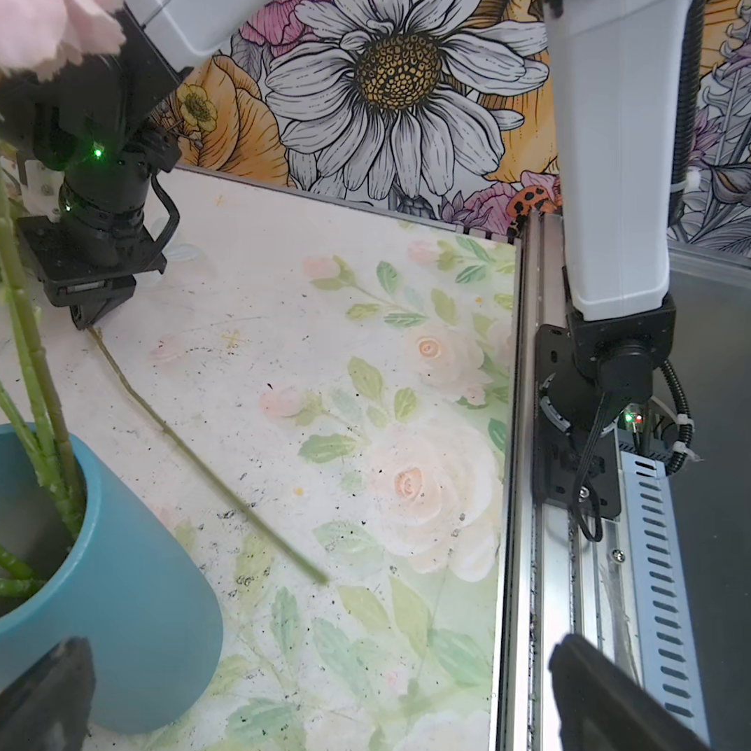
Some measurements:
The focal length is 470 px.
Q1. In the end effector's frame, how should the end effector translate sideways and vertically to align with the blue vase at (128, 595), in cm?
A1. 7.5 cm left / 5.5 cm down

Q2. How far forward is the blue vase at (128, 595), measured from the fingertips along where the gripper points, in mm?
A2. ~66 mm

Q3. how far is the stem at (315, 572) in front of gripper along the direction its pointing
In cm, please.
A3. ~20.4 cm

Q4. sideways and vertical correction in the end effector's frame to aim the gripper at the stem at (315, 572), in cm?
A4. 0.9 cm left / 18.5 cm down

